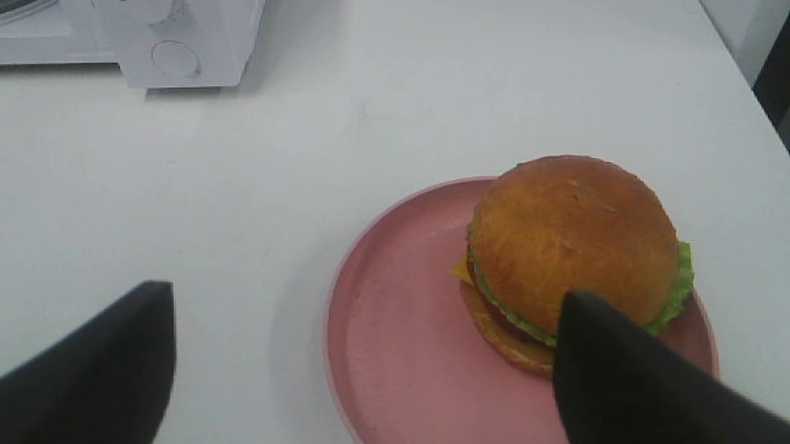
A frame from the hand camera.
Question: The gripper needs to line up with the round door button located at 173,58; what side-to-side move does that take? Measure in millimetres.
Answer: Left: 145 mm.

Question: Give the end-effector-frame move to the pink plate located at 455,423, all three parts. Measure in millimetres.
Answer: Right: 46 mm, down: 172 mm and forward: 163 mm.

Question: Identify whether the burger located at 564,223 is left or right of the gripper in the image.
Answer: Right.

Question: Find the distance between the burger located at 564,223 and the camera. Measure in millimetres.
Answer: About 303 mm.

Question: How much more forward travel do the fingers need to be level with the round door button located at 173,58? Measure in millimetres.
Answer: About 402 mm.

